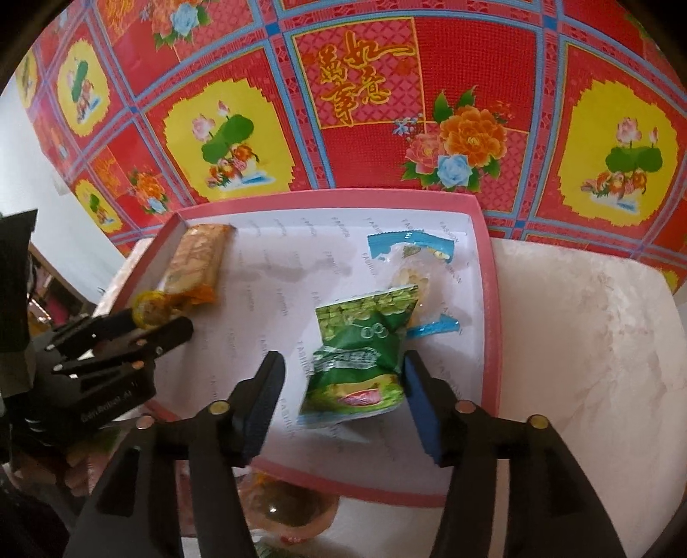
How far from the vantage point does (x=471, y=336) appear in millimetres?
130

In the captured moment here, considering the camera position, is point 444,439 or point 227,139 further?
point 227,139

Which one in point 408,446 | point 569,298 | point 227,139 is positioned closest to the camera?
point 408,446

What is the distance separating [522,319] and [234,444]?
158mm

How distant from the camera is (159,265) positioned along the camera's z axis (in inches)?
8.63

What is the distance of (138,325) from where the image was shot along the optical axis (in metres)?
0.161

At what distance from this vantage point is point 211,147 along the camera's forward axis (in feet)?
0.547

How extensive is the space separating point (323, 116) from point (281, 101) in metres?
0.029

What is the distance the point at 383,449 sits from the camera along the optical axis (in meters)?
0.109

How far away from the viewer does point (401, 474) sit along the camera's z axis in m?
0.100

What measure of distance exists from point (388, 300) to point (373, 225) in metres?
0.087

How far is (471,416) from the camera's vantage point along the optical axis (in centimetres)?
6.9

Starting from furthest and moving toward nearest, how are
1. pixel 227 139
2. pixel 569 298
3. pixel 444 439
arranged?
pixel 227 139 → pixel 569 298 → pixel 444 439

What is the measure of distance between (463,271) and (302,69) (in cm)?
15.7

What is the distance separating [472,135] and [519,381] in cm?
14.1

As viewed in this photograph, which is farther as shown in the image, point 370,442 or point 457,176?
point 457,176

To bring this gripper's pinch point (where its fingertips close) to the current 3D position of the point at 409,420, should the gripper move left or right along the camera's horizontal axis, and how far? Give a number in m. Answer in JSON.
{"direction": "right", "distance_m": 0.031}

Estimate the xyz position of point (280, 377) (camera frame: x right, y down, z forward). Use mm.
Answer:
(-28, 39, 108)

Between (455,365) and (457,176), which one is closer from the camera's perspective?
(455,365)

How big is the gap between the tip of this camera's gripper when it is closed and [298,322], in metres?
0.045

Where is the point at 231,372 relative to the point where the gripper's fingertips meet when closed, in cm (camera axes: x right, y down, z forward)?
(-7.2, 1.7, 2.0)

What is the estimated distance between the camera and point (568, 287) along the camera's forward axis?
13.2cm

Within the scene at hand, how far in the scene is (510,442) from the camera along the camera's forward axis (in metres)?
0.059

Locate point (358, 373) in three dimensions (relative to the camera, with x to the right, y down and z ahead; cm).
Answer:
(0.6, 3.5, 10.5)

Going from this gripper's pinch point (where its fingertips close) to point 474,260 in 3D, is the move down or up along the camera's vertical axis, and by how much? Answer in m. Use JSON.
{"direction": "up", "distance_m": 0.054}

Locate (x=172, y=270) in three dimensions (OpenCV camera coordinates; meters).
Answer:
(-0.140, -0.014, 0.183)

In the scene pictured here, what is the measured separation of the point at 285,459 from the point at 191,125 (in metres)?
0.234
